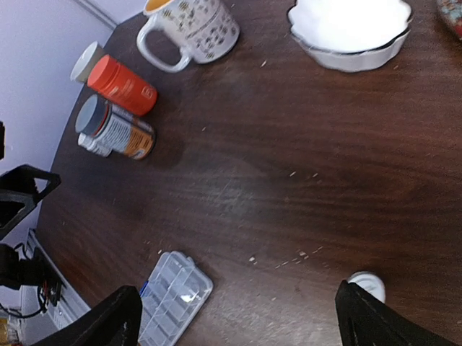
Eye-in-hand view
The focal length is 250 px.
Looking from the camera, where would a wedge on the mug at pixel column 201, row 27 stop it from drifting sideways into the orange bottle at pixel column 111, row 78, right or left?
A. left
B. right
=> A
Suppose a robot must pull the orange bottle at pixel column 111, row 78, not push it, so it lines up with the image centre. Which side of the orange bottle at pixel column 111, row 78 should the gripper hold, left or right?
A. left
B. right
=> B
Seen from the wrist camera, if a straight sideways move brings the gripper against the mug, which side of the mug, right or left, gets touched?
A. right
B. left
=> A
